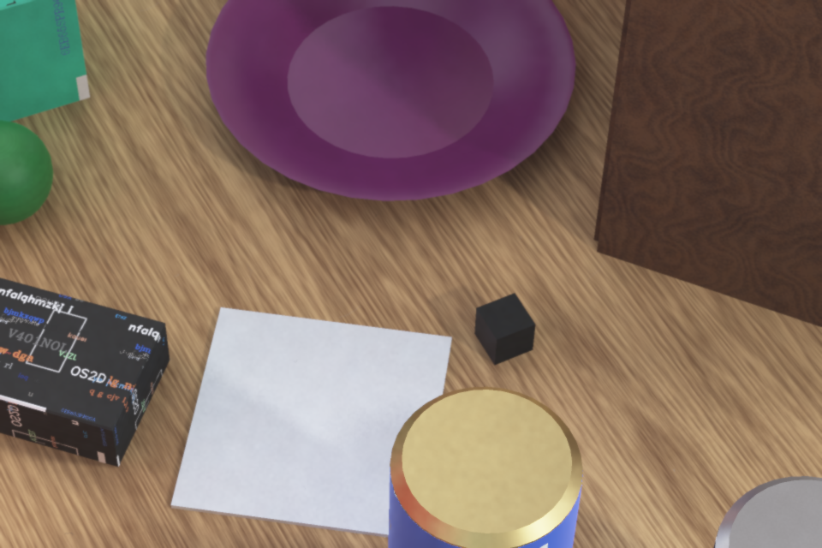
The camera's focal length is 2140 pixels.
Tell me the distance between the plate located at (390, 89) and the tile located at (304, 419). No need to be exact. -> I get 186mm.
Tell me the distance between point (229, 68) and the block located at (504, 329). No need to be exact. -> I get 193mm.
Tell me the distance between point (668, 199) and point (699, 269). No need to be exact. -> I get 42mm.
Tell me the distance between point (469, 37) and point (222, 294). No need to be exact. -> I get 187mm.
